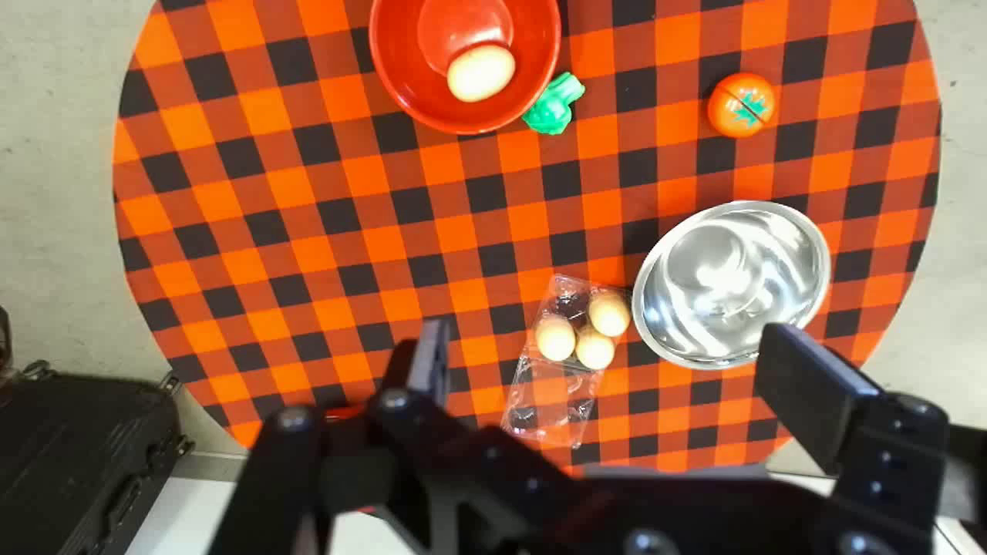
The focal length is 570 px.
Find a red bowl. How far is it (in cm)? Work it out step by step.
Location: (409, 45)
Endpoints: (375, 67), (554, 67)
Size in the image = 554 − 375 = 179 px
Actual size ≈ 15.8 cm
Distance from the camera = focal length × actual size / size in the image = 570 × 15.8 / 179 = 50.3 cm
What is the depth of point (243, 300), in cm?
67.3
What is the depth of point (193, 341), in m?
0.701
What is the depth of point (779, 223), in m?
0.591
